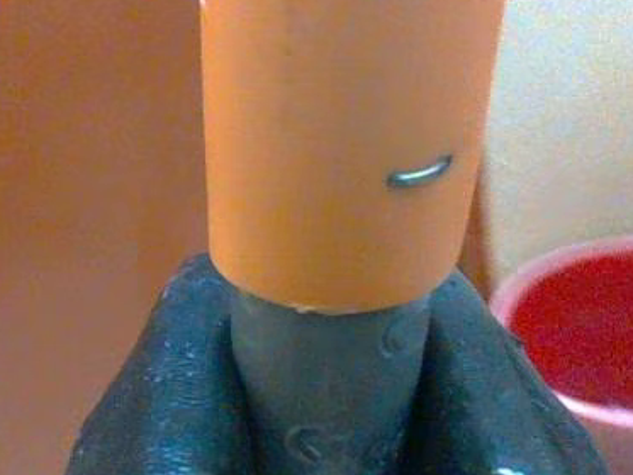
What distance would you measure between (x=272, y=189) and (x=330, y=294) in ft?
0.03

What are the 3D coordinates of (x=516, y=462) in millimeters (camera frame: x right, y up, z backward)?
(17, -19, -61)

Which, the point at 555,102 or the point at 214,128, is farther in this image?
the point at 555,102

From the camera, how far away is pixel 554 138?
80.4cm

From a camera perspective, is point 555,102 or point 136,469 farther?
point 555,102

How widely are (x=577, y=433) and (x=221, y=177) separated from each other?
0.133 feet

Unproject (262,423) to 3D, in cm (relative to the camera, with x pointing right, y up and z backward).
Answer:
(-0.5, -1.9, -6.9)

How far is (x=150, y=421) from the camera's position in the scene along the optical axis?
6.0 cm

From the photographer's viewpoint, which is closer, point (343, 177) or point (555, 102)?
point (343, 177)

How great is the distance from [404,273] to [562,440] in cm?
2.1

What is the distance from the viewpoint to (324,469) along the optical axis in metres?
0.07

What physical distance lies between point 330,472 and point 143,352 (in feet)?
0.07

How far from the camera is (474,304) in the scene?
77 mm

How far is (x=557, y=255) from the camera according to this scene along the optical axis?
86.1cm

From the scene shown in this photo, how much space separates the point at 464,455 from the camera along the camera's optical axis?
0.06 metres

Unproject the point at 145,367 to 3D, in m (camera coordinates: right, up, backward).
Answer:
(-0.017, -0.013, -0.067)

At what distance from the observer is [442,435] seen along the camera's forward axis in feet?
0.22

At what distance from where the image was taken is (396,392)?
0.223 ft

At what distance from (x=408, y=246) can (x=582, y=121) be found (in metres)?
0.81

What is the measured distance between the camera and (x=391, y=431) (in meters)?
0.07
